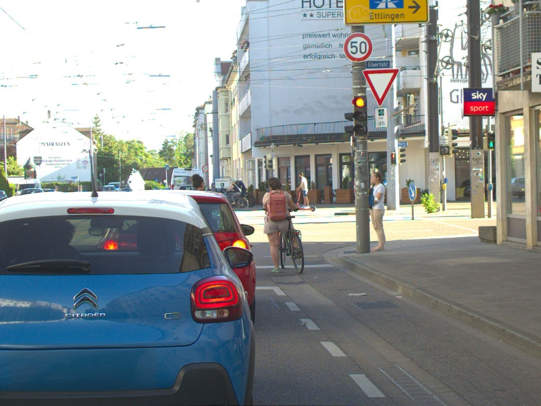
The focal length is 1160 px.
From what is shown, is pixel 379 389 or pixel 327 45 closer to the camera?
pixel 379 389

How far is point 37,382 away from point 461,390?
421cm

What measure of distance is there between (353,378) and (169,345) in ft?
13.0

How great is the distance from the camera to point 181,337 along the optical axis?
18.5ft

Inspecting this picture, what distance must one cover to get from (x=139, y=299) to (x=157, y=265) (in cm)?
24

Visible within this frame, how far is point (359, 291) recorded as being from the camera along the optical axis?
16839 millimetres

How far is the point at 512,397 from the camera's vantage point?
328 inches

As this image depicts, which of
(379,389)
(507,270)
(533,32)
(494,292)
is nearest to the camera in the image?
(379,389)

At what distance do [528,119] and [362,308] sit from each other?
992 cm

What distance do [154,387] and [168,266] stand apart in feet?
2.13

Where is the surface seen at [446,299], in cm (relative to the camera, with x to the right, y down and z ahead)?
(214, 116, 1407)

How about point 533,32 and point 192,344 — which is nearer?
point 192,344

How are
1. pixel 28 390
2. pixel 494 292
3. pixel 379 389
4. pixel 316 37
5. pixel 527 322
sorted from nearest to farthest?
pixel 28 390 < pixel 379 389 < pixel 527 322 < pixel 494 292 < pixel 316 37

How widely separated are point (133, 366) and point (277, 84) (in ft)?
227

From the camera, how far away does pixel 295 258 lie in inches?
842

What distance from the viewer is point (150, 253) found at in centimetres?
577

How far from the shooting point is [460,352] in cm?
1048

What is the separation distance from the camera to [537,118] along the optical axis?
21.2 m

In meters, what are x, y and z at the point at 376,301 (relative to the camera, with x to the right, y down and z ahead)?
(1.38, 1.28, 15.12)

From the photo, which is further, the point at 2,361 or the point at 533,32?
the point at 533,32

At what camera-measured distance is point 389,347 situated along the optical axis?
11.1 m

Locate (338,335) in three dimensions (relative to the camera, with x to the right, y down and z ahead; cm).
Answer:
(71, 138, 1218)

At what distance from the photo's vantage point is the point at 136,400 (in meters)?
5.54
